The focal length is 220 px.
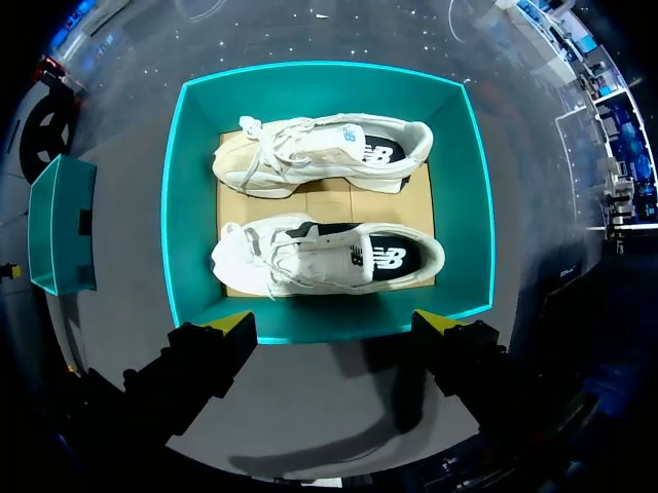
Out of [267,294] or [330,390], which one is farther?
[330,390]

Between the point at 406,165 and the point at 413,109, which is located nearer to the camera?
the point at 406,165

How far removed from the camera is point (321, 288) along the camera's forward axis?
9.13 inches

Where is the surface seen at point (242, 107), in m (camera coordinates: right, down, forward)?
(-0.128, -0.181, 0.248)

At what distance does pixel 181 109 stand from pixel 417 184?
0.363 m

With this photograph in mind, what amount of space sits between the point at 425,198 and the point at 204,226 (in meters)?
0.344

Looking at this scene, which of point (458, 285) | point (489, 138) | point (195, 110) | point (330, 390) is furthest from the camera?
point (489, 138)

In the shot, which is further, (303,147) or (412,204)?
(412,204)

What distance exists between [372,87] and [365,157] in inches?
3.95

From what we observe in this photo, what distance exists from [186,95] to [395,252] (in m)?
0.342

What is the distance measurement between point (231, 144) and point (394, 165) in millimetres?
208

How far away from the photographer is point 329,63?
0.191 m

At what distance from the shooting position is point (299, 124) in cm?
22.4

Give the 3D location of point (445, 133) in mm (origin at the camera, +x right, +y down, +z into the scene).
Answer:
(170, -157, 273)

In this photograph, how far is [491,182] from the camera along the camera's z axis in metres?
0.367

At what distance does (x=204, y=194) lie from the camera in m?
0.262

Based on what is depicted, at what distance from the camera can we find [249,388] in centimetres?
31.3

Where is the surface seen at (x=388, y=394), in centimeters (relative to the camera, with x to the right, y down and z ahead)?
(10.9, 31.7, 34.1)

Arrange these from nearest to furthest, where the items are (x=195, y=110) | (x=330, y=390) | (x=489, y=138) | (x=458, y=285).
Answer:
(x=195, y=110), (x=458, y=285), (x=330, y=390), (x=489, y=138)

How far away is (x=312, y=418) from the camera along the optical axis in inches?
12.77

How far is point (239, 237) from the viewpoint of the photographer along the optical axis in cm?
24.6

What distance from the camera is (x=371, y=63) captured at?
0.338 meters

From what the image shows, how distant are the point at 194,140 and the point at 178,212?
0.336ft
